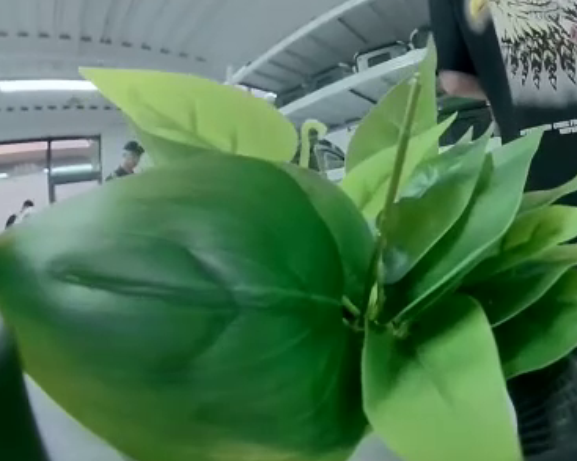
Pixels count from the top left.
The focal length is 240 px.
Prompt: Give an estimate of the distance between the point at column 334, row 99 and the point at column 308, row 68. Use millimeters.
Response: About 612 mm.

Prompt: what depth is the point at column 334, row 99 at
Use millimeters.
Response: About 1178 mm.

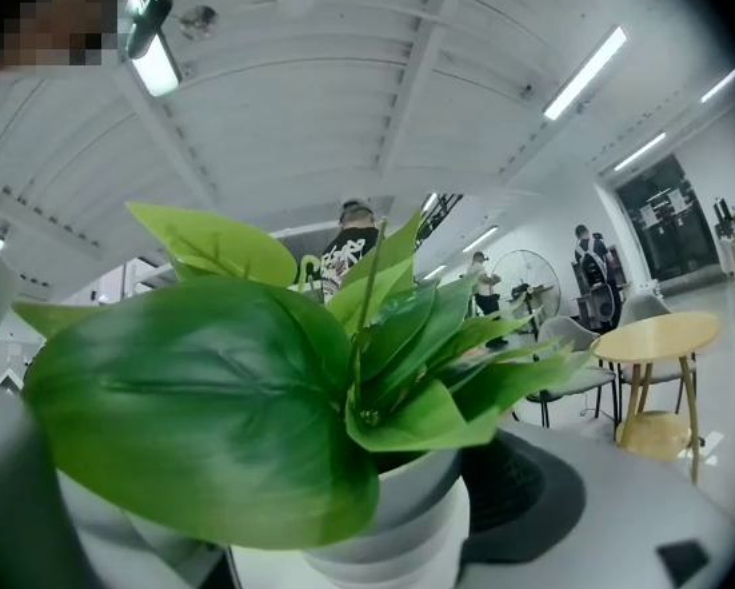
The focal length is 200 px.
Prompt: Give an estimate of the distance between the point at column 492, row 155 and the point at column 518, row 191. Use millimeters.
Response: About 947 mm.

Prompt: what depth is the point at column 518, row 191 at
Use millimeters.
Response: About 2851 mm.

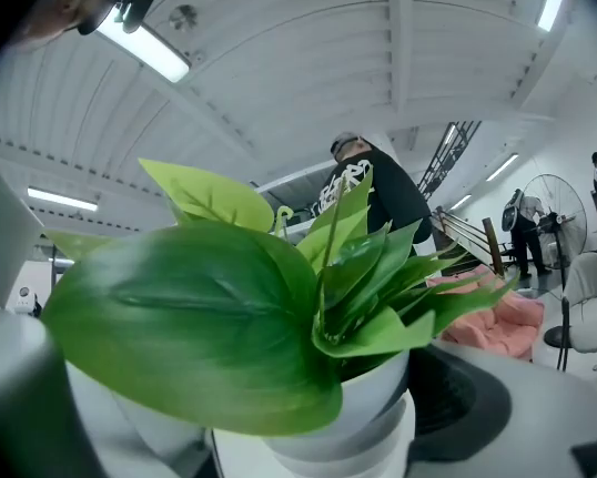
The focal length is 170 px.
Prompt: Give an estimate of the distance between the point at column 283, row 113 and the point at column 254, row 151. Use millimeters.
Response: About 676 mm.

Prompt: what depth is the point at column 302, row 111 at
Use millimeters.
Response: About 1773 mm.

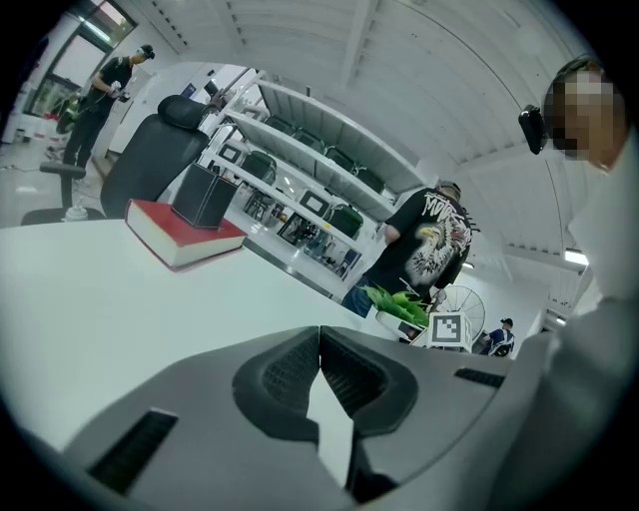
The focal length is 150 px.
Prompt: Give an estimate of the distance between the point at column 274, row 240 and the plant at column 398, row 302. Use millimeters.
Response: About 1462 mm.

Prompt: what depth is the point at column 416, row 132 at
Use millimeters.
Response: About 1557 mm.

